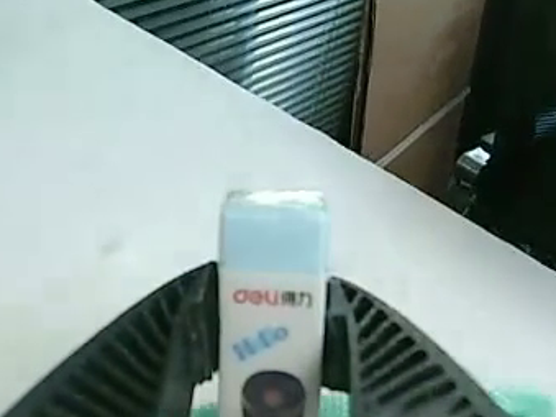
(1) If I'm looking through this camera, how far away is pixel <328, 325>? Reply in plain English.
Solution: Approximately 12.9 cm.
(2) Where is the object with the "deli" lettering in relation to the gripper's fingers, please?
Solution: Between the two fingers
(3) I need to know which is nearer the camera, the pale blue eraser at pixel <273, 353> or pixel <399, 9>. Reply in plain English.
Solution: That would be the pale blue eraser at pixel <273, 353>.
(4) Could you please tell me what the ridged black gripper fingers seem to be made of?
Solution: Rubber or flexible plastic
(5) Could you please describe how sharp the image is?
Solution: The image is fairly soft and low in resolution, with some blur.
